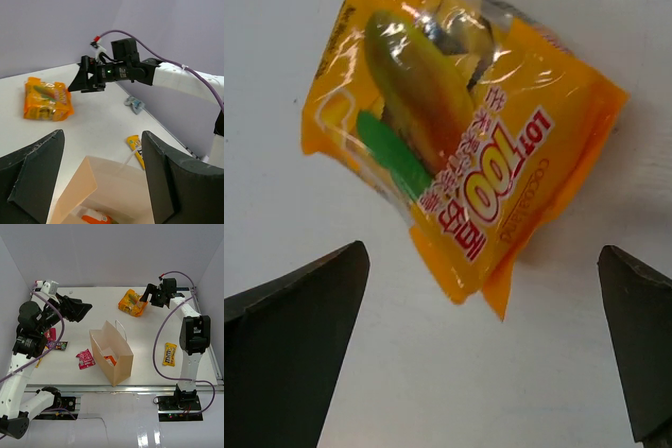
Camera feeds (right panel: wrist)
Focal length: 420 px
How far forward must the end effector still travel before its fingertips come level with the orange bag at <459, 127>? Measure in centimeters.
6.9 cm.
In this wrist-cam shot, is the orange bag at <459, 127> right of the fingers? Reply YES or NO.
NO.
